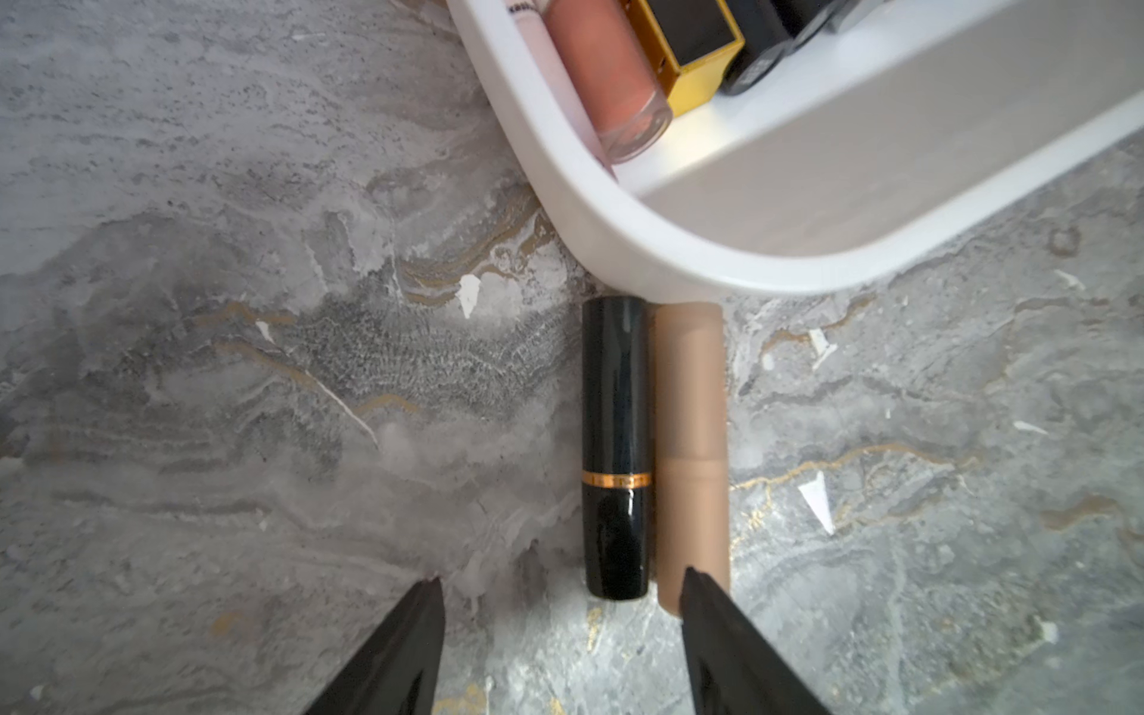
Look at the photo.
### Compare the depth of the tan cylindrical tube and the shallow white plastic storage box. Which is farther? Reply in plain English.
Depth comparison of the tan cylindrical tube and the shallow white plastic storage box: the farther is the shallow white plastic storage box.

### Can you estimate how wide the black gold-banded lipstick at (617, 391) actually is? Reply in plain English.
The width across the black gold-banded lipstick at (617, 391) works out to 1.9 centimetres.

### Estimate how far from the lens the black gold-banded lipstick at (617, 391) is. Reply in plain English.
The camera sees the black gold-banded lipstick at (617, 391) at a depth of 11.1 centimetres.

